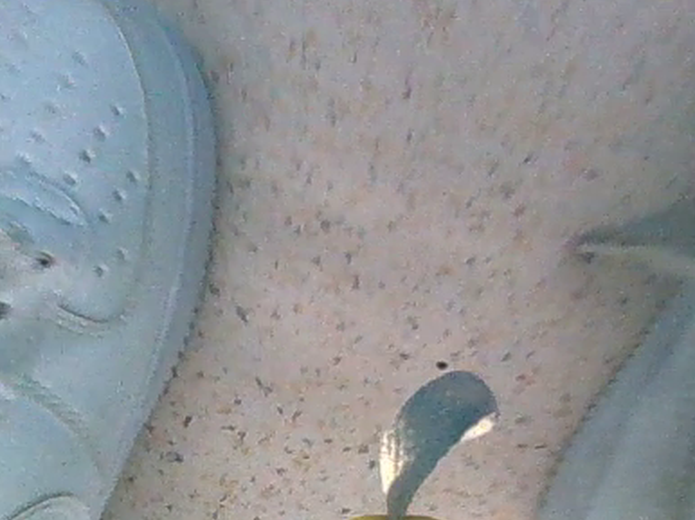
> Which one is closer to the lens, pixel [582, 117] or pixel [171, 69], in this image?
pixel [171, 69]
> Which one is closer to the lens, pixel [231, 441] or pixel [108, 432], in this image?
pixel [108, 432]
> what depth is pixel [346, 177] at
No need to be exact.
approx. 9 inches
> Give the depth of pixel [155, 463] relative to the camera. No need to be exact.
approx. 9 inches
